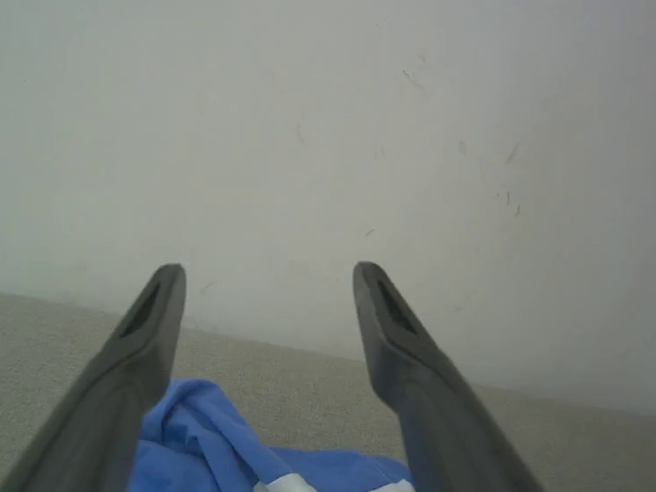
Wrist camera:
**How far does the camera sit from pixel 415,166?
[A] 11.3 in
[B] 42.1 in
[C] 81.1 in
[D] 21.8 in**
D

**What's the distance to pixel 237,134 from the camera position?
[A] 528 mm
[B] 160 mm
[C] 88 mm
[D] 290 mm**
A

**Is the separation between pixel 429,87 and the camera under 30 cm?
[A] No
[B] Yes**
A

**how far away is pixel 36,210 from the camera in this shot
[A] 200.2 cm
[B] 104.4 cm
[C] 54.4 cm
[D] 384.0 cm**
C

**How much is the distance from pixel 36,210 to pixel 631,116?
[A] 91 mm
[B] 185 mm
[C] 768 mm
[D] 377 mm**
C

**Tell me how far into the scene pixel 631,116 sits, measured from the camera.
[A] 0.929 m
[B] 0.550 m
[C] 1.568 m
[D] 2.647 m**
B

